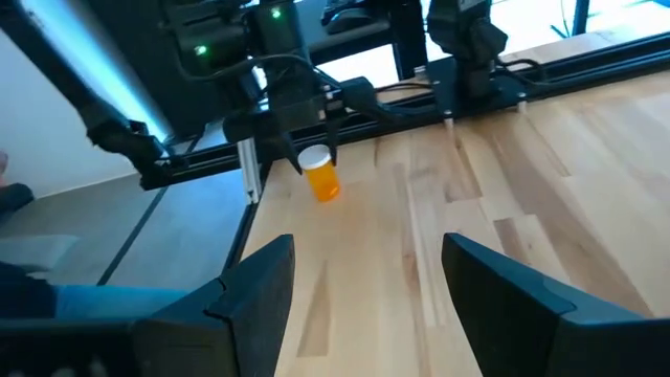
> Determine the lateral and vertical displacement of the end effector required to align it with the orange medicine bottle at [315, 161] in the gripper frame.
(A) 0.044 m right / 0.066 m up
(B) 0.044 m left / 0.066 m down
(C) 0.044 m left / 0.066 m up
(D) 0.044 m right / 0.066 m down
(B) 0.044 m left / 0.066 m down
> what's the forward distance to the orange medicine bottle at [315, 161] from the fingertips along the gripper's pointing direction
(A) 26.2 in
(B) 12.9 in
(B) 12.9 in
